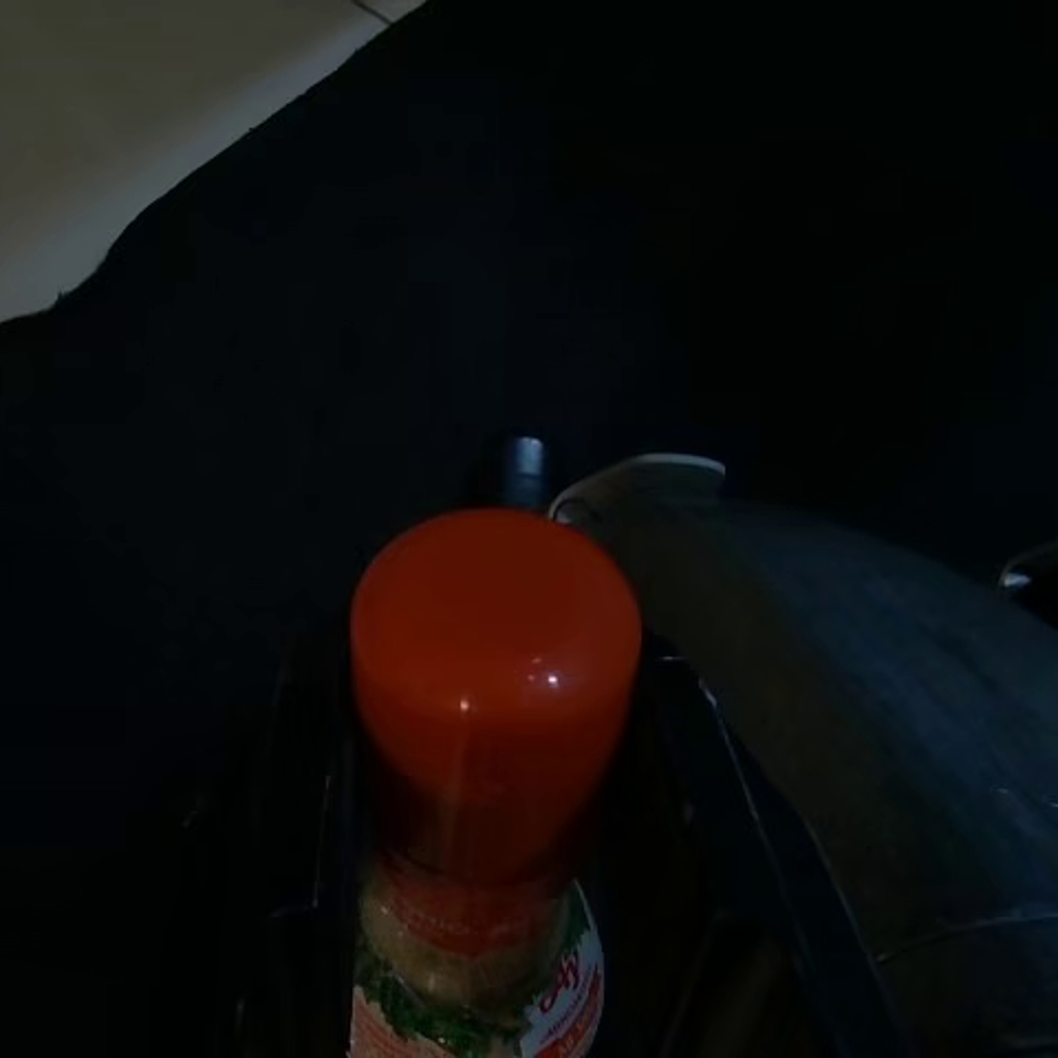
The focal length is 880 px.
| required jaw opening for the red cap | 23 millimeters. |
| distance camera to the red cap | 75 millimeters. |
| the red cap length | 35 millimeters. |
